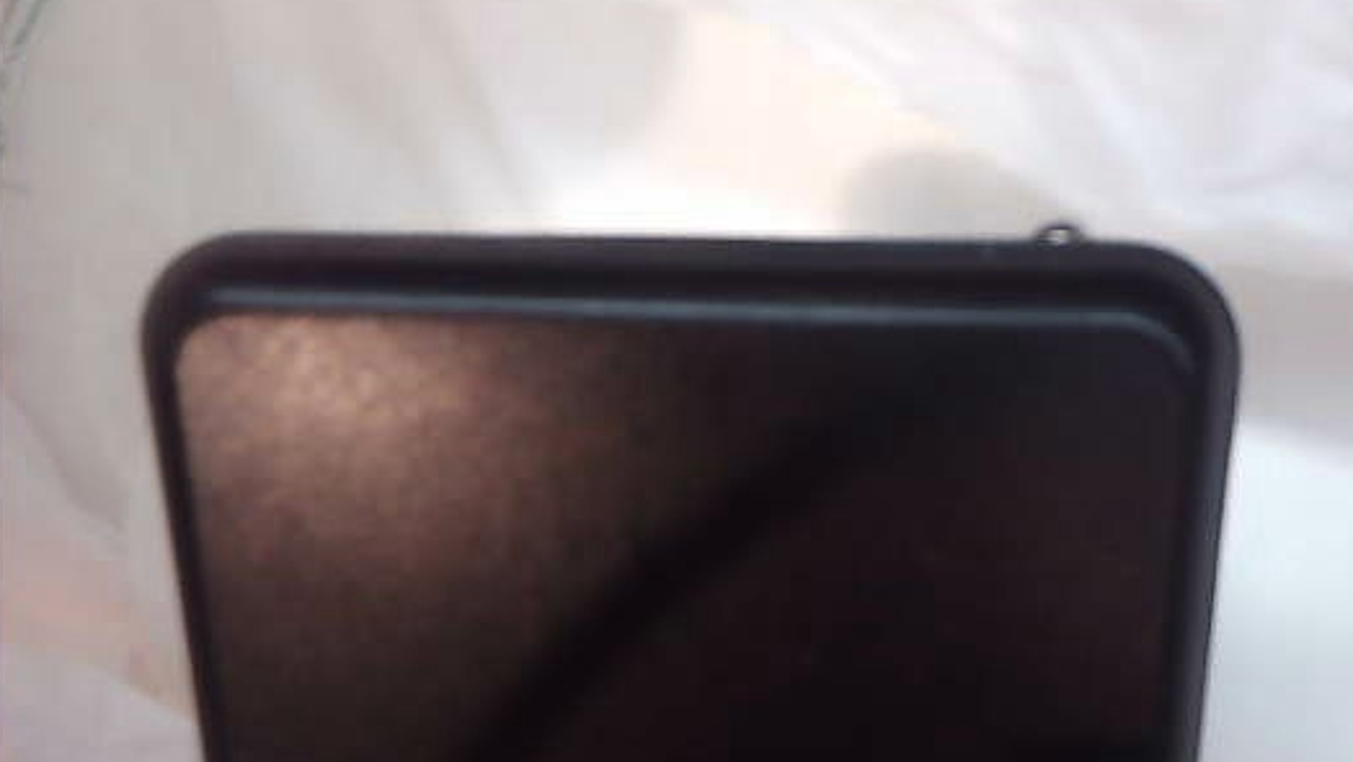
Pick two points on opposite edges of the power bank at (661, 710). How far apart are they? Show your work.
Actual size ≈ 7.0 cm
Edges: (200, 707), (1200, 714)
Size in the image = √((1200 − 200)² + (714 − 707)²) = 1000 px
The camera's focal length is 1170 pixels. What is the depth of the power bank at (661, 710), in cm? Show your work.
Distance from the camera = focal length × actual size ÷ size in the image = 1170 × 7.0 ÷ 1000 = 8.2 cm
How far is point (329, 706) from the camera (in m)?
0.083
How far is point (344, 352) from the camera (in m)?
0.077
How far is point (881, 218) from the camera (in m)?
0.169
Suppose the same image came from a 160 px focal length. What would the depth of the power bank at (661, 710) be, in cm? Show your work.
Distance from the camera = focal length × actual size ÷ size in the image = 160 × 7.0 ÷ 1000 = 1.1 cm
